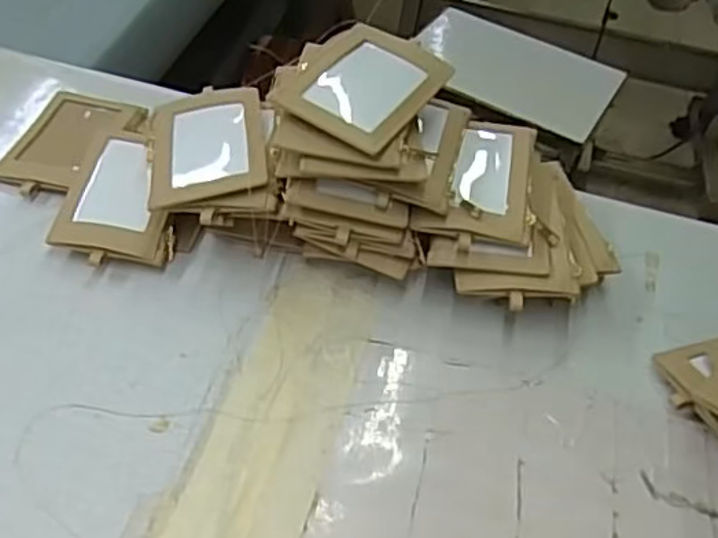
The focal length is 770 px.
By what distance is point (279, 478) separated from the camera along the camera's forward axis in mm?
405

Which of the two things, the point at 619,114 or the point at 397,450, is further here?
the point at 619,114

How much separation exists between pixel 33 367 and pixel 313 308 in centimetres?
16.8

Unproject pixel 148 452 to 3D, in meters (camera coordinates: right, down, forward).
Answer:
(-0.112, 0.098, 0.407)

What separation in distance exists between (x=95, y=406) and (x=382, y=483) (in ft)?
0.534

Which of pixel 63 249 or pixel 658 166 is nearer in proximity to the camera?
pixel 63 249

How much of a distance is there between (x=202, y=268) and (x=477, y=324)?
180mm

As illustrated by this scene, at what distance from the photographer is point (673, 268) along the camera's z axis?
54.5 cm

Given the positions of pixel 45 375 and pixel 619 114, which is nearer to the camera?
pixel 45 375

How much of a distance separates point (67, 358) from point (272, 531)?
157 millimetres

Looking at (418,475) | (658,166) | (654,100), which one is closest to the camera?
(418,475)

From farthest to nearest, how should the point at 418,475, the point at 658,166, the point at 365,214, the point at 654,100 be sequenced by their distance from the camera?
the point at 654,100
the point at 658,166
the point at 365,214
the point at 418,475

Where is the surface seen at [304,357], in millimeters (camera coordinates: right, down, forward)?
(-33, 53, 458)

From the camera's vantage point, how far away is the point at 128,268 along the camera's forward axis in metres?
0.488

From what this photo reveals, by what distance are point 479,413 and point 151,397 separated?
0.186m

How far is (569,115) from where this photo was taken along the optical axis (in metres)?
1.206

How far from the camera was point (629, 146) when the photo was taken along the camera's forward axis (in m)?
1.714

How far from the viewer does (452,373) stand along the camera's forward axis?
0.459 metres

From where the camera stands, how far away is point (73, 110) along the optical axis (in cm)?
58.0

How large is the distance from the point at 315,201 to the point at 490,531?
209 mm

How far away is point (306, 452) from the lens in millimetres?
418

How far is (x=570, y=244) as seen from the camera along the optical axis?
1.604 feet

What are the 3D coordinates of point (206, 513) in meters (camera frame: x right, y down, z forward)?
(-0.077, 0.124, 0.388)
